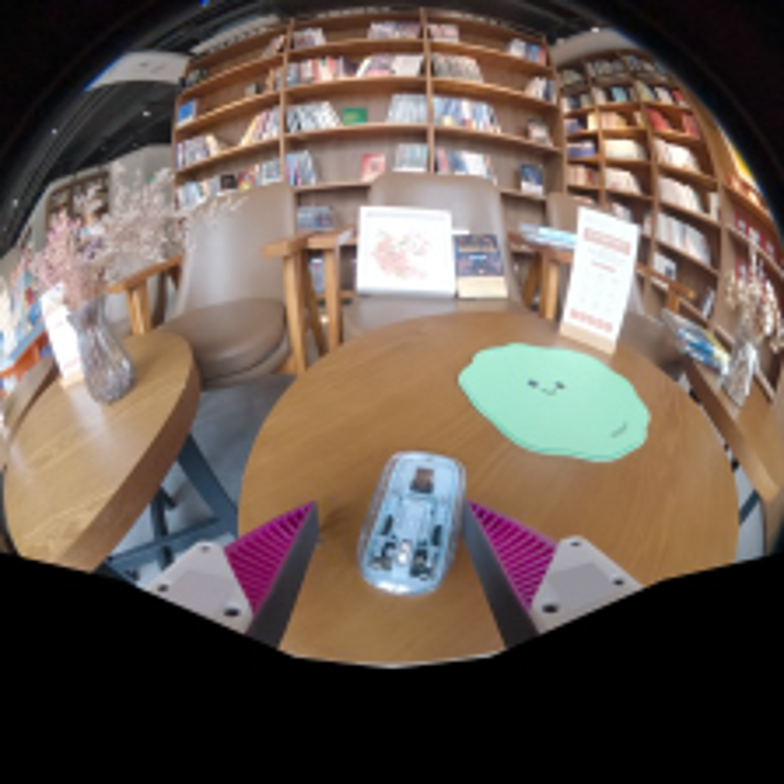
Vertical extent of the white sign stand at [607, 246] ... 0.204 m
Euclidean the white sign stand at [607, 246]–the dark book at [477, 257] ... 0.568 m
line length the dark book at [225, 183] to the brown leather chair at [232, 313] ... 1.455 m
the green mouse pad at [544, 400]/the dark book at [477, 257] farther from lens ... The dark book
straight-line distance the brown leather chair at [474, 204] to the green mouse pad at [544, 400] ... 0.870 m
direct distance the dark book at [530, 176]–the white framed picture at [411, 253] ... 1.494 m
